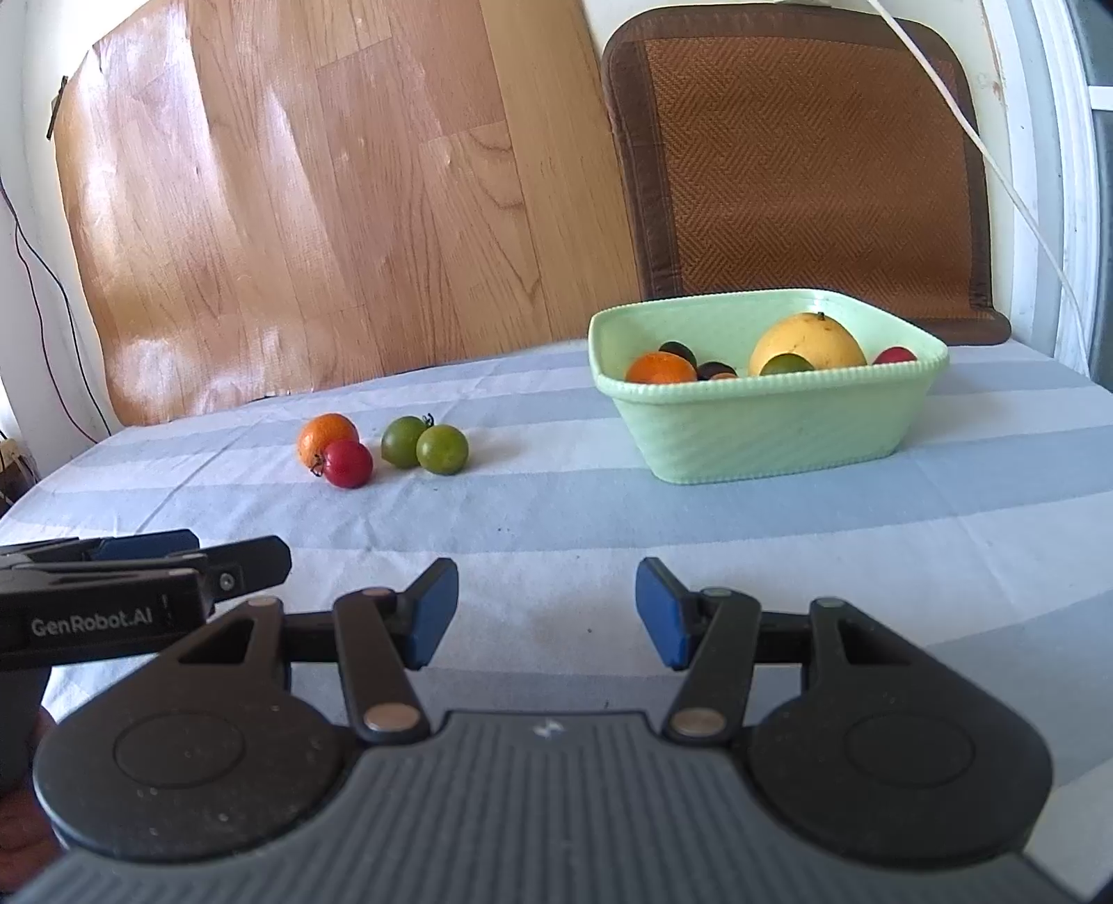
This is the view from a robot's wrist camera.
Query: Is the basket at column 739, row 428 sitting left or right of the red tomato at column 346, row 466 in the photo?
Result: right
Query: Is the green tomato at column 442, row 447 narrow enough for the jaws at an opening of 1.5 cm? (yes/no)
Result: no
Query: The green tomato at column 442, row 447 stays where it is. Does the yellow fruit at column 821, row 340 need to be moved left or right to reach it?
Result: left
